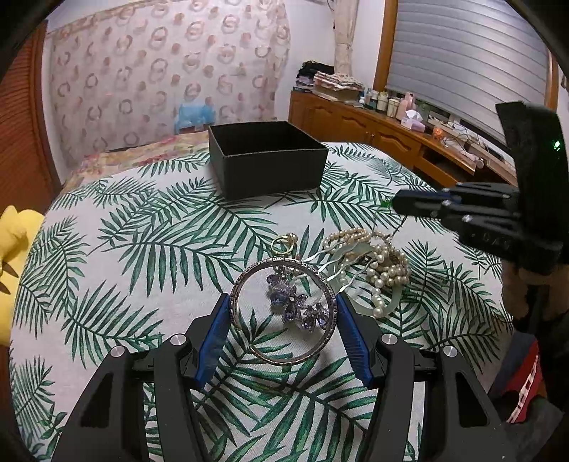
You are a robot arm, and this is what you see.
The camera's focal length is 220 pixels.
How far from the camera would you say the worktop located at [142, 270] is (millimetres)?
approx. 163 millimetres
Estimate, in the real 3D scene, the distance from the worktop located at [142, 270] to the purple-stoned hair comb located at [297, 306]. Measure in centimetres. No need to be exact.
approx. 14 centimetres
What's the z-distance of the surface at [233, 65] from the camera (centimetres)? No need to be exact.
approx. 146 centimetres
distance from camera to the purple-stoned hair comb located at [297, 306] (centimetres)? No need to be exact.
approx. 15 centimetres
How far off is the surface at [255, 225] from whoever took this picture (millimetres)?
approx. 220 millimetres
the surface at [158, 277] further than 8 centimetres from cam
yes
